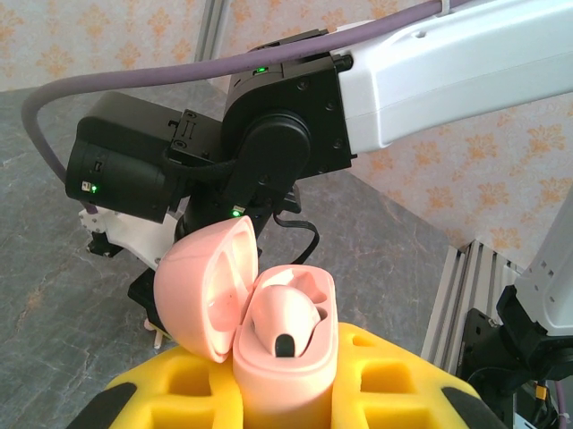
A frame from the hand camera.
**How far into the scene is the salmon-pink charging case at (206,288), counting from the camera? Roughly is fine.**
3 in

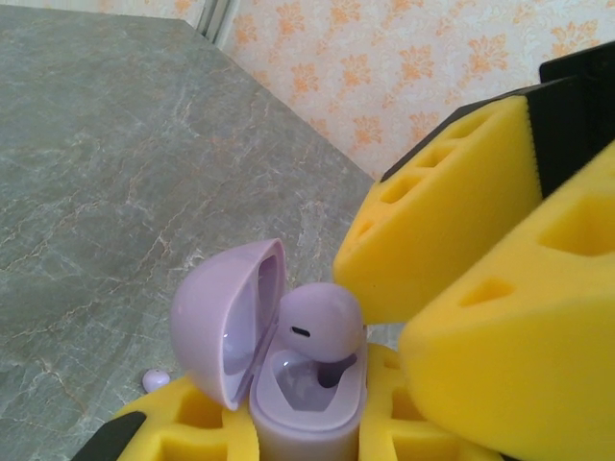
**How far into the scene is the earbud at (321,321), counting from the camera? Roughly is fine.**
3 in

